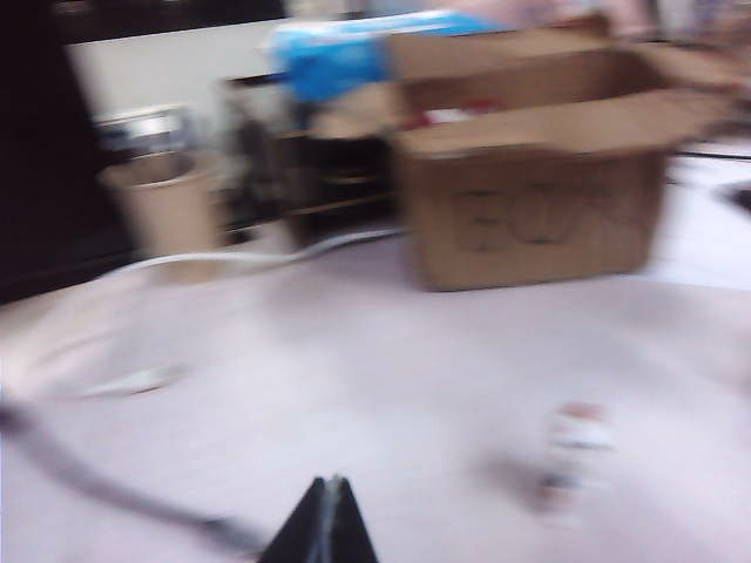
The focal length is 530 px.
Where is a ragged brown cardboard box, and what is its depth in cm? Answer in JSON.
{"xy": [538, 190], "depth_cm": 36.7}
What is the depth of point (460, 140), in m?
0.30
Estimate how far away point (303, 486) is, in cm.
26.6
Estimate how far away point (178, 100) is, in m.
0.60
